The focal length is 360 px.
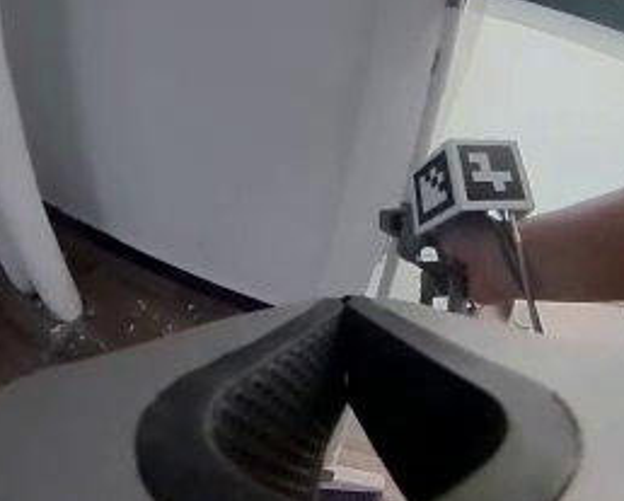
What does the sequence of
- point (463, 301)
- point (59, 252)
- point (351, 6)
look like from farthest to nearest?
point (59, 252) > point (351, 6) > point (463, 301)

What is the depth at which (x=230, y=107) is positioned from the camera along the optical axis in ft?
1.827

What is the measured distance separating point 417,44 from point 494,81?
0.421 metres

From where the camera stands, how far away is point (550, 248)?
0.252 metres

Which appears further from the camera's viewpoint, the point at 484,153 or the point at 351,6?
the point at 351,6

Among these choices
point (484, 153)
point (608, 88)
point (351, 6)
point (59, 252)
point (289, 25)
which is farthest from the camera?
point (59, 252)

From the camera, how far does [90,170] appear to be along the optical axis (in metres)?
0.821

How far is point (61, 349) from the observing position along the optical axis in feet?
2.848

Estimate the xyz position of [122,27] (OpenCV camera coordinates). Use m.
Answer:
(-0.342, -0.357, 0.511)

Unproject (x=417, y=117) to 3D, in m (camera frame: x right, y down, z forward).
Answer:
(0.144, -0.173, 0.458)

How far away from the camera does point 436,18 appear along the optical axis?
353mm

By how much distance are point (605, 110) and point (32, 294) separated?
150.0cm

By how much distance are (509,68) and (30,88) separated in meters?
1.125

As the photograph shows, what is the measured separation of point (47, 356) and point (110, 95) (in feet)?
2.190

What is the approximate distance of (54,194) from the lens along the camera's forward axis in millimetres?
971

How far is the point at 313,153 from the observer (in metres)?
0.568

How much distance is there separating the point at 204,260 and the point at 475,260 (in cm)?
72.2

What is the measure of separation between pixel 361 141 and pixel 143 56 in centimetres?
40.7

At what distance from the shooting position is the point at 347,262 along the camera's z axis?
0.726m

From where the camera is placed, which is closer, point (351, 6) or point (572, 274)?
point (572, 274)

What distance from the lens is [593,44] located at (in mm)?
555

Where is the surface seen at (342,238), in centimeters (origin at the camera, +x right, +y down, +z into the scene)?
(5.5, -2.1, 68.2)

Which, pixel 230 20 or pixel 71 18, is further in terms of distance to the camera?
pixel 71 18
